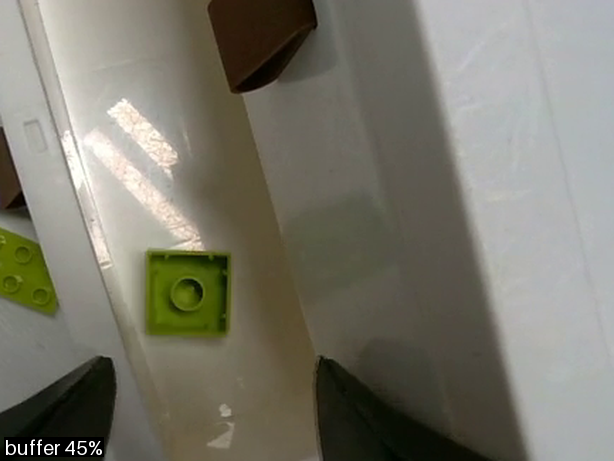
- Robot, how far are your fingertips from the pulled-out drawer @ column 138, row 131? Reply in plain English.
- The gap from the gripper tips to the pulled-out drawer @ column 138, row 131 is around 120 mm.
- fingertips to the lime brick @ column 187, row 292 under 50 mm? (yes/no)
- no
